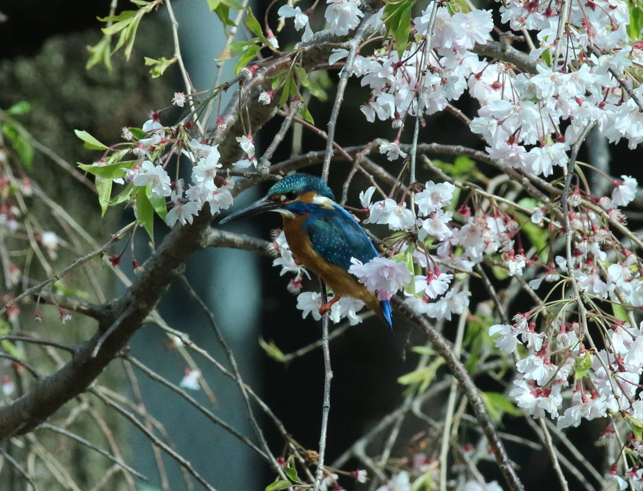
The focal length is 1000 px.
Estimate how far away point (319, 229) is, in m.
0.59
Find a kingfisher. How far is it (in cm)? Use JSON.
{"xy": [321, 236], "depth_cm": 58.7}
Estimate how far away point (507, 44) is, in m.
0.53
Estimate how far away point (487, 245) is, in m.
0.58
